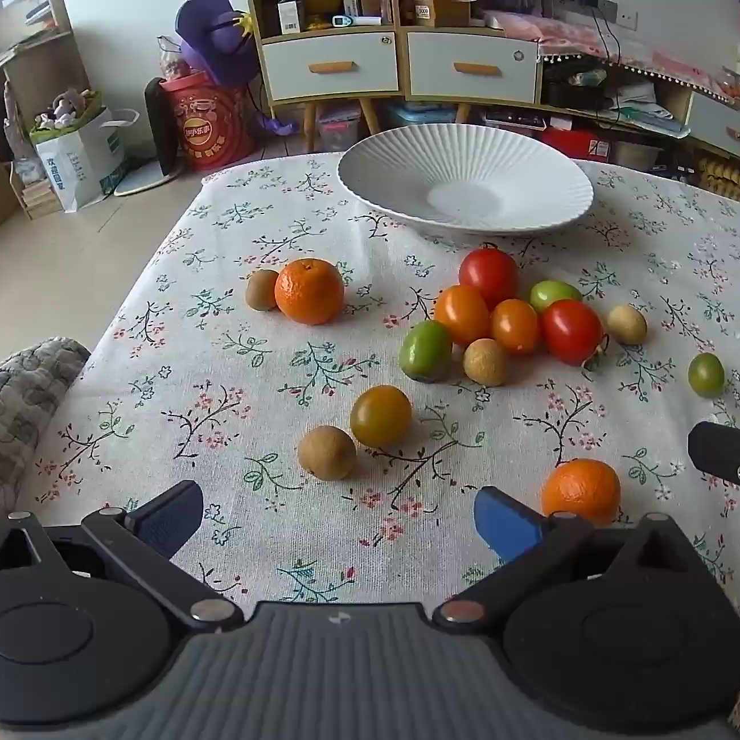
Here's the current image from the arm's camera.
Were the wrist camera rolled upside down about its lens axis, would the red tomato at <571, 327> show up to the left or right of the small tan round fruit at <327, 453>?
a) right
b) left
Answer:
b) left
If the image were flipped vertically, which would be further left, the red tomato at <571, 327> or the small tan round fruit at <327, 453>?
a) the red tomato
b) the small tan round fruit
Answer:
b) the small tan round fruit
